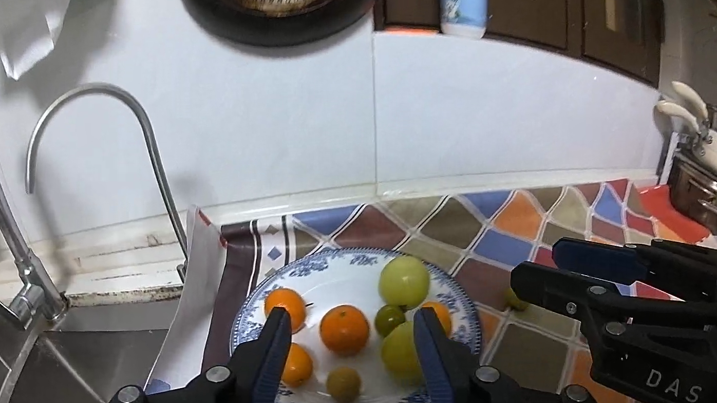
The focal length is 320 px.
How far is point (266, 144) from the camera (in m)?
0.339
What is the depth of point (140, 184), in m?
0.327
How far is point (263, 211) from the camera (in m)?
0.371
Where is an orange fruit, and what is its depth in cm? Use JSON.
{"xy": [345, 329], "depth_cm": 23.6}
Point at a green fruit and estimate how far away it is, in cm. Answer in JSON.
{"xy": [406, 278], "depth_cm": 27.3}
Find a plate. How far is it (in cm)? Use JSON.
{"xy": [328, 278], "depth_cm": 32.5}
